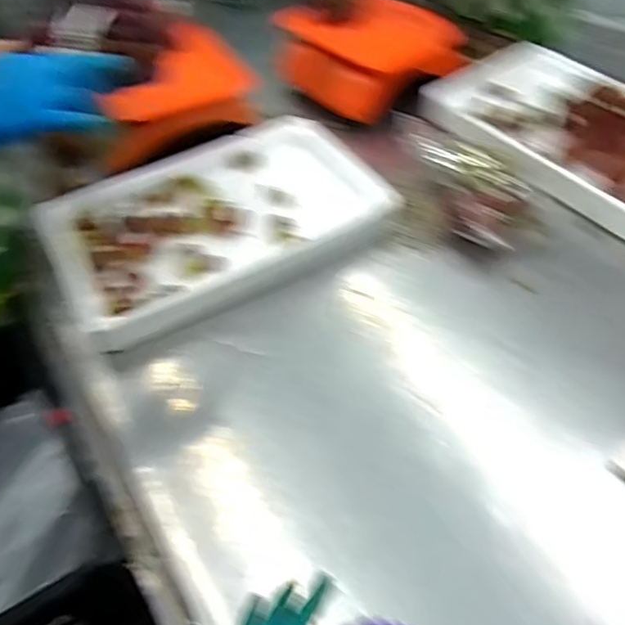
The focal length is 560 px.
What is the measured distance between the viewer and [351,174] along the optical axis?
962mm

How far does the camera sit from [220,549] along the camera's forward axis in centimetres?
59.8

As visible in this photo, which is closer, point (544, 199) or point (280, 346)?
point (280, 346)

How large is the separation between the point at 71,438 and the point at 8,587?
0.639ft

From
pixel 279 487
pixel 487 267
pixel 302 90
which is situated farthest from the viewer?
pixel 302 90

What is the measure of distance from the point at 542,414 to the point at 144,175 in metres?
0.743

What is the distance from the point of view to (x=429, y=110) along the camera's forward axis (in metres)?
1.096

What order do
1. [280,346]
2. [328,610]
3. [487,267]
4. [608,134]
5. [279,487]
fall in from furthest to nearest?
[608,134], [487,267], [280,346], [279,487], [328,610]

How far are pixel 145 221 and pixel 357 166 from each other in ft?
1.215

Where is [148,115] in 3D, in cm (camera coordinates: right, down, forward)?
(-31.1, -37.3, 106.6)

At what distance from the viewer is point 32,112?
1.962 ft

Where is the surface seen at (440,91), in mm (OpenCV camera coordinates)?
(257, -445, 1121)

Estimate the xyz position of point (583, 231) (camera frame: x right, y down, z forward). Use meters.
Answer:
(0.429, -0.127, 0.883)

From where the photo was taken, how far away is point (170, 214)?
36.16 inches

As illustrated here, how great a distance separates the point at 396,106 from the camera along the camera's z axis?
1128 millimetres

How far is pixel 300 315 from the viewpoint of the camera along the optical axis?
30.92 inches

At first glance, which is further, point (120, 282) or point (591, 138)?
point (591, 138)

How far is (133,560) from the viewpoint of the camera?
569 millimetres

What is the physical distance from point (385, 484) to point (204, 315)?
0.329 metres

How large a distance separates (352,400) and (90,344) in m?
0.349

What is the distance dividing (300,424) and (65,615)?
1.067ft

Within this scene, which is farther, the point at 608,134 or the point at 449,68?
the point at 449,68

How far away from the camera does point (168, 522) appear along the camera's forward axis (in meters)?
0.608
